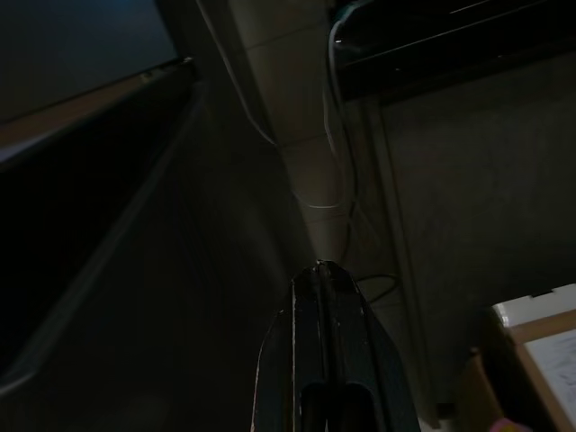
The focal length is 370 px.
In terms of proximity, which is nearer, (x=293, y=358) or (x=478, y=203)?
(x=293, y=358)

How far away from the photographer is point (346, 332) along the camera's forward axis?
0.077 meters

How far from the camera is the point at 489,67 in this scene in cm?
36.2

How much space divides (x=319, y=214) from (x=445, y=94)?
49.9 cm

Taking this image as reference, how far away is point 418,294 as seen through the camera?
54.7 cm

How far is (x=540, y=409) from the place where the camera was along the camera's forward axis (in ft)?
1.555

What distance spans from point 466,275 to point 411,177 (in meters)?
0.195

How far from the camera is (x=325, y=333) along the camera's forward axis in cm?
7.8

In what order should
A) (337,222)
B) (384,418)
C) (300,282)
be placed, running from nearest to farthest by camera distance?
(384,418), (300,282), (337,222)

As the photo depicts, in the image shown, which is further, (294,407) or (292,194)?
(292,194)

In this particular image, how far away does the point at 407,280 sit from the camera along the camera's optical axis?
21.51 inches

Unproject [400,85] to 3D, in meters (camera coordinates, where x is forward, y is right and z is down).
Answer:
(0.349, 0.108, -0.122)

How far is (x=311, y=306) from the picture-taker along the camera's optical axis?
84 mm

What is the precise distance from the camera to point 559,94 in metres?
0.381

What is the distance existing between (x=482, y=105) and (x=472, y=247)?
0.653 ft

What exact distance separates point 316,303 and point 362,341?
0.014 metres

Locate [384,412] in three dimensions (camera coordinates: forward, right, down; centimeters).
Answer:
(6.4, 1.7, 3.5)

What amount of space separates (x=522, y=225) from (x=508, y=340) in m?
0.170

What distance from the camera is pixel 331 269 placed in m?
0.099

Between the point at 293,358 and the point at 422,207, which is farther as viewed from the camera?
the point at 422,207

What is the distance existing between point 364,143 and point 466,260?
24.2 centimetres

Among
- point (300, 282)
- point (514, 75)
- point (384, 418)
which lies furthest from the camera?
point (514, 75)

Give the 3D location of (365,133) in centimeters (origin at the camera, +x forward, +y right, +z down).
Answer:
(39.5, 8.5, -8.6)
